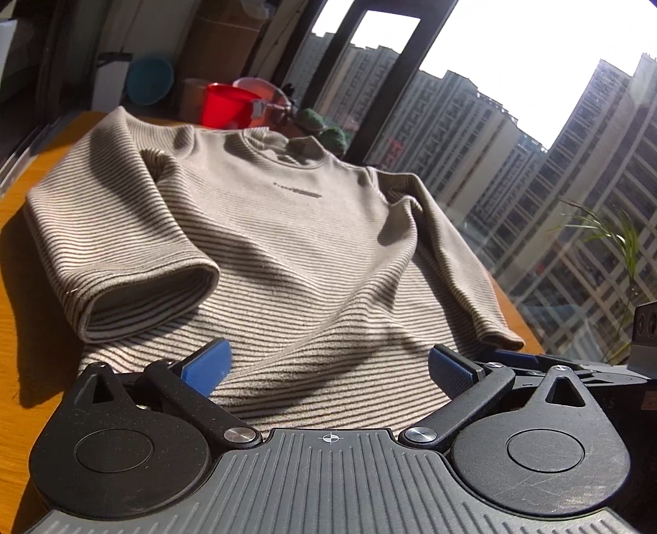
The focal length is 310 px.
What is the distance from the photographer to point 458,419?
0.218ft

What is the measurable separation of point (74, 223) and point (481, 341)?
333 millimetres

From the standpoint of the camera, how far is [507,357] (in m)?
0.238

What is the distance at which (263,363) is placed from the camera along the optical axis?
145mm

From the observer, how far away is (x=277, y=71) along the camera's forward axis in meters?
2.139

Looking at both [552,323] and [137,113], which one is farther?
[137,113]

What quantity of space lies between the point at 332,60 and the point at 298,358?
2.035m

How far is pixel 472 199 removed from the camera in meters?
1.061

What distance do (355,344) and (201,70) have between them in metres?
2.256

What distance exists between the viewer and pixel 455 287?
287 millimetres

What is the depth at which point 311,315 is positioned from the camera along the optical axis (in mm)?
189

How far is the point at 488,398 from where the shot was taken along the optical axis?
2.90 inches

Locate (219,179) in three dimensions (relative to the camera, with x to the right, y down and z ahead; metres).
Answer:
(-0.104, -0.091, 0.273)

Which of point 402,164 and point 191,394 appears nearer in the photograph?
point 191,394

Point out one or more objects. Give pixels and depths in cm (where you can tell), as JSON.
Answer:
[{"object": "wooden table", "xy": [25, 247]}, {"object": "red bucket", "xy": [224, 105], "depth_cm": 137.1}, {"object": "beige striped long-sleeve sweater", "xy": [288, 247], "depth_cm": 23.8}]

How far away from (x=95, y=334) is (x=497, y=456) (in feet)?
0.516

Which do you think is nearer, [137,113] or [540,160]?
[540,160]

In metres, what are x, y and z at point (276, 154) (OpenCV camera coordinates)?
(-0.068, -0.154, 0.375)
